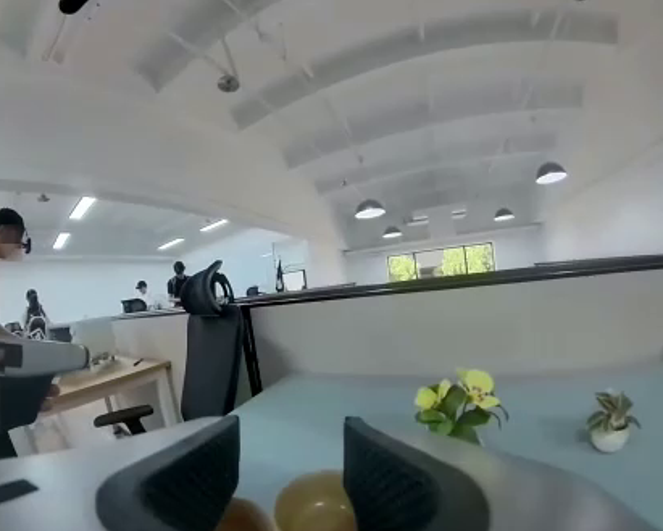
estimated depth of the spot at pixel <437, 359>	59.8 cm
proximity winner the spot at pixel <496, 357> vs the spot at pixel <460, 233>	The spot at pixel <496, 357>
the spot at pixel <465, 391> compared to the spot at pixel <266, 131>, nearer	The spot at pixel <465, 391>
